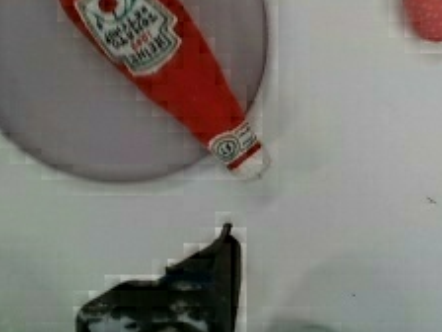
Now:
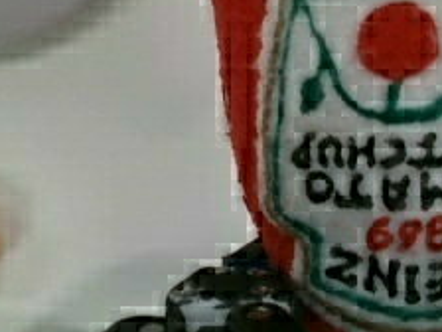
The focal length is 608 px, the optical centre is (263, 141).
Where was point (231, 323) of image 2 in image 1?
on the gripper
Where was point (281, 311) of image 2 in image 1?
on the gripper
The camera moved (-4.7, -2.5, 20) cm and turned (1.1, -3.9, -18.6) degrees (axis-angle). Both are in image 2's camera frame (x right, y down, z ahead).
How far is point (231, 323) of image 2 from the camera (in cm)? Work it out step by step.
Same point in image 1: it moves with the camera, so can't triangulate
Depth by eye ~ 10.7 cm
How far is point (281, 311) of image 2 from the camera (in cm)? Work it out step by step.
Same point in image 1: it moves with the camera, so can't triangulate
Depth by eye ~ 11.1 cm
